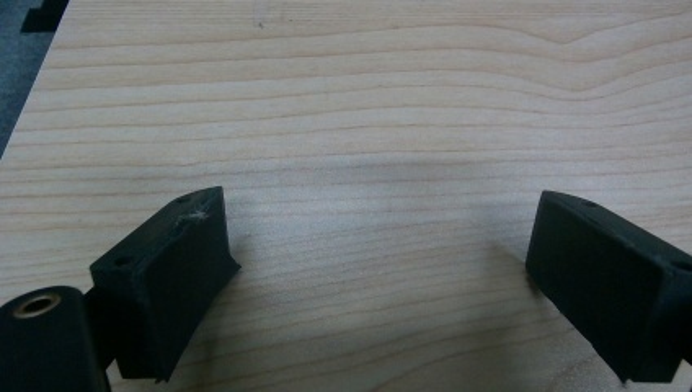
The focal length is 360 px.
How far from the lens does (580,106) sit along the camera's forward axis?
0.127 m

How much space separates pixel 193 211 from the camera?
7.9 cm

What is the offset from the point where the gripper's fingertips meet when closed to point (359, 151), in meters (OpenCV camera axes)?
(-0.005, -0.023, 0.005)

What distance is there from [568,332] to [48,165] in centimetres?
16.6

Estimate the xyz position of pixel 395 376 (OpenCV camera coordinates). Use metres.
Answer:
(0.013, 0.045, 0.089)

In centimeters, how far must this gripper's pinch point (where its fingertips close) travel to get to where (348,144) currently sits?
2.7

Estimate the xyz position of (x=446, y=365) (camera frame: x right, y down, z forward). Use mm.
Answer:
(26, 43, 90)

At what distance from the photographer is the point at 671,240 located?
0.104m

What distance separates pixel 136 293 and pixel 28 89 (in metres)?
0.134

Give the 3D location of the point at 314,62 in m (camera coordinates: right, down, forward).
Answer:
(-0.012, -0.051, 0.136)

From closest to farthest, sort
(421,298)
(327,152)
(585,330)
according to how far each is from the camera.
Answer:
(585,330), (421,298), (327,152)

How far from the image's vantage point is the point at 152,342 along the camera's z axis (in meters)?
0.065

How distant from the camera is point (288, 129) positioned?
0.123 metres

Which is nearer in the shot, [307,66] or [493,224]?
[493,224]

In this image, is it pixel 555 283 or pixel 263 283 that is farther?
pixel 263 283

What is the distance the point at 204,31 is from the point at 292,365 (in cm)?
13.0

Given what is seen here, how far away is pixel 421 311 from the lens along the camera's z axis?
96 millimetres

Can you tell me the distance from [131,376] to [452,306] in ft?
0.250

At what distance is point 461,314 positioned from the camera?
9.6cm

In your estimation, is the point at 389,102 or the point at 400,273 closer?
the point at 400,273

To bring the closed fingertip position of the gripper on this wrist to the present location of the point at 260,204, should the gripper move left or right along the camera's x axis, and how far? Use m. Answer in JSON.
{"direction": "left", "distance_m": 0.036}

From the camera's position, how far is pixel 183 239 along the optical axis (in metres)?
0.072

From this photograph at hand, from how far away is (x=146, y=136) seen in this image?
0.399ft

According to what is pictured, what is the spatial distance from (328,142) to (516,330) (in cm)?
7.9

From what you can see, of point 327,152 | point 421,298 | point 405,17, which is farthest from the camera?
point 405,17

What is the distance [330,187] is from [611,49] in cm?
12.6

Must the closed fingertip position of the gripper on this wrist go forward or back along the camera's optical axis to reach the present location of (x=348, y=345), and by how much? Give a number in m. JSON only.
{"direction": "back", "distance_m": 0.021}
